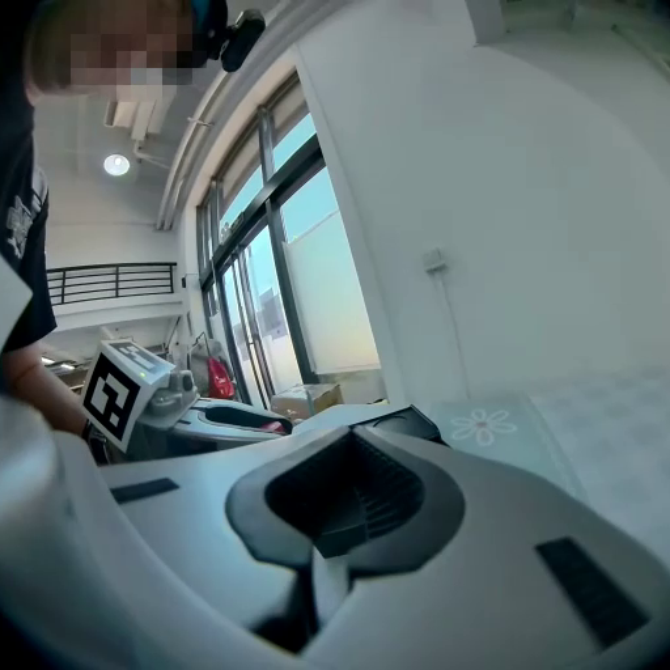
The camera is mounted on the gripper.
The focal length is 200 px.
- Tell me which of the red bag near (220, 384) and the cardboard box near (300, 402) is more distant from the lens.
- the red bag
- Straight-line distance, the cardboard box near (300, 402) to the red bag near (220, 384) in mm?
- 1731 millimetres
